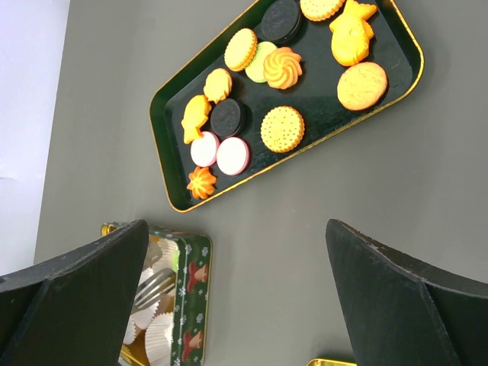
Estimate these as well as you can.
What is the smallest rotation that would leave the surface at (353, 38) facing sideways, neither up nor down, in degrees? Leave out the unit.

80

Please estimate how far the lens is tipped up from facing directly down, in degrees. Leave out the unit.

36

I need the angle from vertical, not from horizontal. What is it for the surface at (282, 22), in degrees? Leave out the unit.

89

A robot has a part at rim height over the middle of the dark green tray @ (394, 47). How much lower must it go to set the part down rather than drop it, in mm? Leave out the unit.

18

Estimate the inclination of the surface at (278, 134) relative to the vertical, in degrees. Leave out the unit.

89

